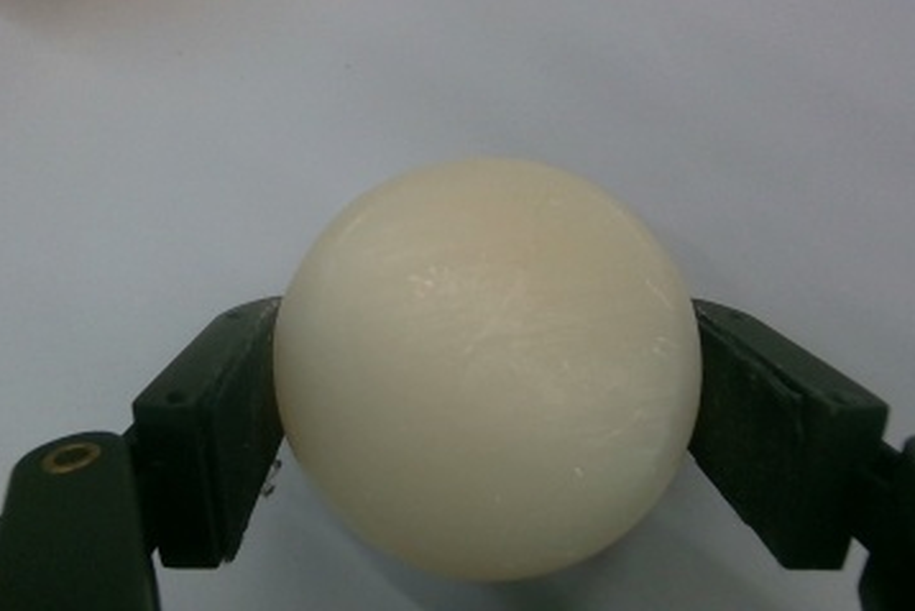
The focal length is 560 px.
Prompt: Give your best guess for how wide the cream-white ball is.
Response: 6.3 cm

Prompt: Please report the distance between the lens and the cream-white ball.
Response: 7.5 cm

